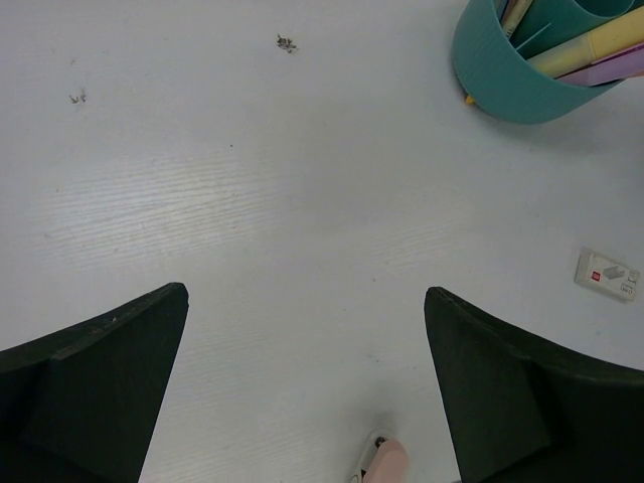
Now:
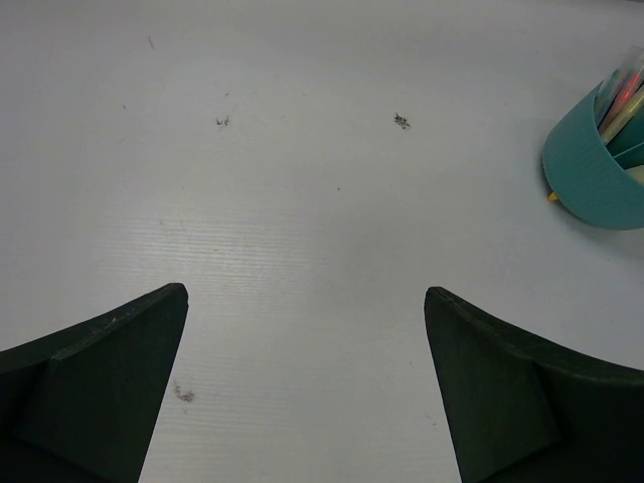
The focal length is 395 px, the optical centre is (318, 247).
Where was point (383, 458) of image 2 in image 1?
[334, 408]
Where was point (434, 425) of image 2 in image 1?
[377, 366]
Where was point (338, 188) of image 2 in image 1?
[232, 146]
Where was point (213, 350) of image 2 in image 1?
hidden
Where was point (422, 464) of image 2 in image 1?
[371, 403]
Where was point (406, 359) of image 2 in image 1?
[339, 312]
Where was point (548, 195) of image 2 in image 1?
[465, 99]
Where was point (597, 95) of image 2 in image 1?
out of view
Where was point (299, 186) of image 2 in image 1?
[187, 155]
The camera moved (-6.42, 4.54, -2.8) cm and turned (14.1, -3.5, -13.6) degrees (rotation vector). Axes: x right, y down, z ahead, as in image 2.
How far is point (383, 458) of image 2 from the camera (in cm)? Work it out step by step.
Same point in image 1: (334, 408)
Lens distortion: small
Corrected for the turn = (334, 408) rotated by (-14.1, 3.5, 13.6) degrees = (305, 539)
Disparity in y = 539 − 458 = 81 px
Pixels from centre = 539 − 247 = 292 px
Depth = (focal length × move down − pixels from centre × move ahead) / disparity = (395 × 4.54 − 292 × (-2.8)) / 81 = (1793.3 − (-817.6)) / 81 = 2610.9 / 81 = 32.2 cm
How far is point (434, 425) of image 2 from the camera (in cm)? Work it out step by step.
Same point in image 1: (377, 366)
Lens distortion: small
Corrected for the turn = (377, 366) rotated by (-14.1, 3.5, 13.6) degrees = (364, 500)
Disparity in y = 500 − 425 = 75 px
Pixels from centre = 500 − 247 = 253 px
Depth = (focal length × move down − pixels from centre × move ahead) / disparity = (395 × 4.54 − 253 × (-2.8)) / 75 = (1793.3 − (-708.4)) / 75 = 2501.7 / 75 = 33.4 cm
